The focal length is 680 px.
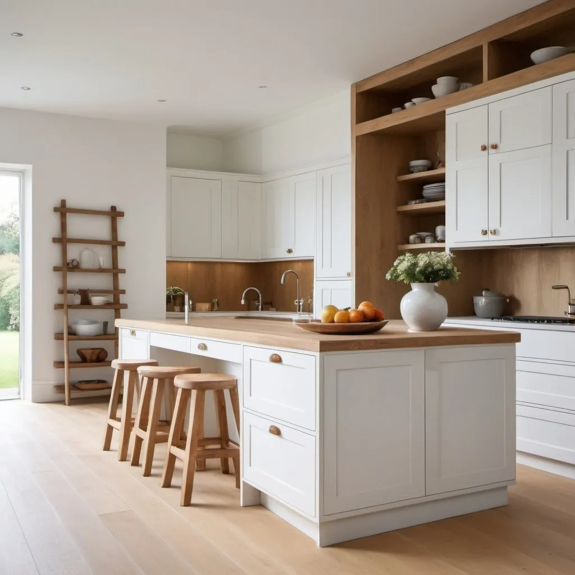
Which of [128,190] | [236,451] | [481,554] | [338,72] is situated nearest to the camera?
[481,554]

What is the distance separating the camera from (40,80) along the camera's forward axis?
5.60 metres

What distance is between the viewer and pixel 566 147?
407 centimetres

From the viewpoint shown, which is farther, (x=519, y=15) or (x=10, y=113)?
(x=10, y=113)

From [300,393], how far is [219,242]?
4.73 metres

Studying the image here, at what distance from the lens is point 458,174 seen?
15.9 feet

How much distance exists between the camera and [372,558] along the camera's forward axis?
8.62 ft

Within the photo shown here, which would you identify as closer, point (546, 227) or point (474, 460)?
point (474, 460)

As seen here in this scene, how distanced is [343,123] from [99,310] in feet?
9.97

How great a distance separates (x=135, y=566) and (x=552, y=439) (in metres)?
2.59

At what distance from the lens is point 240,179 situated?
745 centimetres

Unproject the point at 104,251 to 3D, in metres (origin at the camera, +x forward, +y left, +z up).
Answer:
(6.85, 1.85, 0.37)

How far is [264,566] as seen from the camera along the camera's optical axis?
2545 millimetres

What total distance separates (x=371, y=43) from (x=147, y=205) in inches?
123

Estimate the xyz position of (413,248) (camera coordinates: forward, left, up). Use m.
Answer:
(5.63, -1.04, 0.32)

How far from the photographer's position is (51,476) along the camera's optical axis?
382 cm

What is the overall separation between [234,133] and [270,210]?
110cm

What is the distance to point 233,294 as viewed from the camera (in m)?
7.84

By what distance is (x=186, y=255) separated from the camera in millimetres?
7246

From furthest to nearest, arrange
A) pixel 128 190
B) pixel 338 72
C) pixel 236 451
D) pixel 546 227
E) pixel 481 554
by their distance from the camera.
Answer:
pixel 128 190
pixel 338 72
pixel 546 227
pixel 236 451
pixel 481 554

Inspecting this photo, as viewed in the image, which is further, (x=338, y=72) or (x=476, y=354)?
(x=338, y=72)

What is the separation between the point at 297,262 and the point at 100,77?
278 centimetres

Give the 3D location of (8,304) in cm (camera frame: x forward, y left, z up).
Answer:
(662, 272, -16)
